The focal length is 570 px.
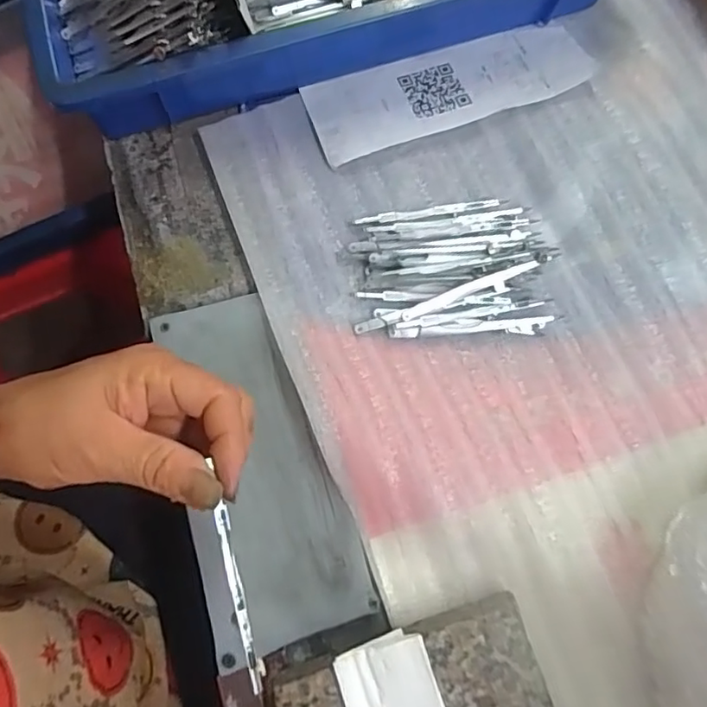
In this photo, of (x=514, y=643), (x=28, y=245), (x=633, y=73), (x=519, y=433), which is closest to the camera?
(x=514, y=643)

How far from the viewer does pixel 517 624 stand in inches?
13.18

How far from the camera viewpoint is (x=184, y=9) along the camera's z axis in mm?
318

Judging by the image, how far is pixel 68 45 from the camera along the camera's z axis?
341mm

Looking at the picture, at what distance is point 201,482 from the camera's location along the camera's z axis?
247 millimetres

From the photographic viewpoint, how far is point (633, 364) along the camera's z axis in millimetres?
384

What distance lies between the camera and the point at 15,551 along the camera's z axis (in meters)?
0.404

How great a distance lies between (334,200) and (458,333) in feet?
0.405

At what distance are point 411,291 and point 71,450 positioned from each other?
0.729 feet

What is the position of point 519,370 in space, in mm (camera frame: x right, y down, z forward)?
(105, 5, 382)

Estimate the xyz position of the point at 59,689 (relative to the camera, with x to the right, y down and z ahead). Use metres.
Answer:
(-0.137, 0.150, 0.285)

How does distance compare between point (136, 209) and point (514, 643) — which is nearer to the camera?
point (514, 643)

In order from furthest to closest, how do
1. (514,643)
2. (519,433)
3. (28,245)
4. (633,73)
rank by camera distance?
(28,245) > (633,73) > (519,433) > (514,643)

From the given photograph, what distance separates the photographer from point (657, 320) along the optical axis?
15.26 inches

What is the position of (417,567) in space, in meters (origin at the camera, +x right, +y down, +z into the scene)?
(0.035, 0.117, 0.360)

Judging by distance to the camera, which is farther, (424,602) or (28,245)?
(28,245)

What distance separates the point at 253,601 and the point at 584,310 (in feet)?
0.882

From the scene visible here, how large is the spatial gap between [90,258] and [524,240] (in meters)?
0.443

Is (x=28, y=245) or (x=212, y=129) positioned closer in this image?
(x=212, y=129)

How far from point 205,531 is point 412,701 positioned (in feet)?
0.439

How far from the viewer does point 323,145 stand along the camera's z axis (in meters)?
0.390

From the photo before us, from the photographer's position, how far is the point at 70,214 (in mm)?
472

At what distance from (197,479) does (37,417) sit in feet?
0.244
